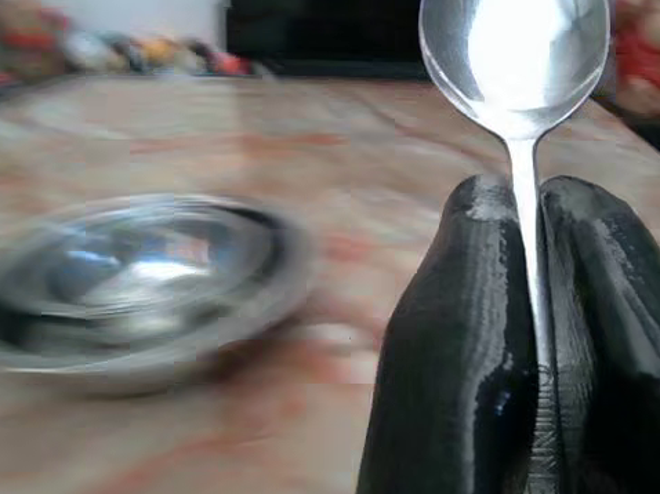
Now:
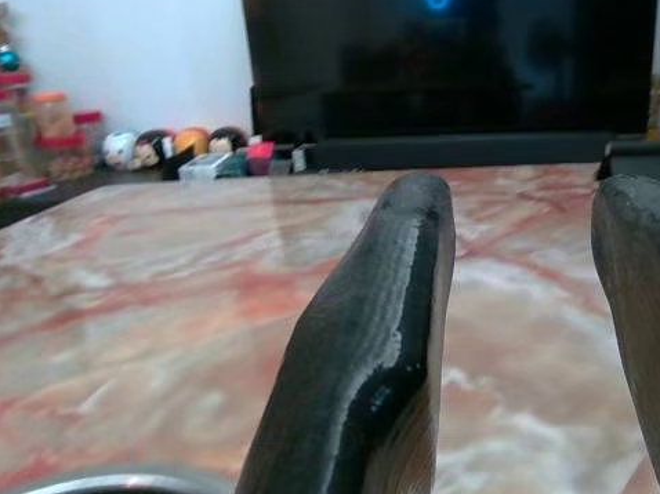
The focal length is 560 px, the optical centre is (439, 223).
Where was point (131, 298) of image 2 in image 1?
[151, 146]
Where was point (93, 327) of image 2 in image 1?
[128, 160]
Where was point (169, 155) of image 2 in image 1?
[136, 60]
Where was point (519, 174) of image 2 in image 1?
hidden
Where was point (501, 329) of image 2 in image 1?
[423, 174]
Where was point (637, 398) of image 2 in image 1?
on the gripper
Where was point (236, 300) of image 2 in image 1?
[233, 151]
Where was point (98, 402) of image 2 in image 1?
hidden
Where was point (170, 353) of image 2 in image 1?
[192, 175]
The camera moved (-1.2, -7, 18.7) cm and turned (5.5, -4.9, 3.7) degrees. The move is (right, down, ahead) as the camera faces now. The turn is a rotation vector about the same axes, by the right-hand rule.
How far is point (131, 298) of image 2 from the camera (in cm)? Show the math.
Match in image 1: (151, 146)
Lens distortion: small
Corrected for the turn = (151, 146) rotated by (-5.5, 4.9, -3.7) degrees = (208, 218)
Disparity in y = 218 − 298 = -80 px
Pixels from centre = 218 − 223 = -5 px
Depth = (focal length × move down − pixels from centre × move ahead) / disparity = (560 × (-7) − (-5) × 18.7) / (-80) = (-3920 − (-93.5)) / (-80) = -3826.5 / (-80) = 47.8 cm
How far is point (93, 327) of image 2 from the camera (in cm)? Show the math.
Match in image 1: (128, 160)
Lens distortion: small
Corrected for the turn = (128, 160) rotated by (-5.5, 4.9, -3.7) degrees = (188, 233)
Disparity in x = 188 − 93 = 95 px
Pixels from centre = 188 − 439 = -251 px
Depth = (focal length × move right − pixels from centre × move ahead) / disparity = (560 × (-1.2) − (-251) × 18.7) / 95 = (-672 − (-4693.7)) / 95 = 4021.7 / 95 = 42.3 cm
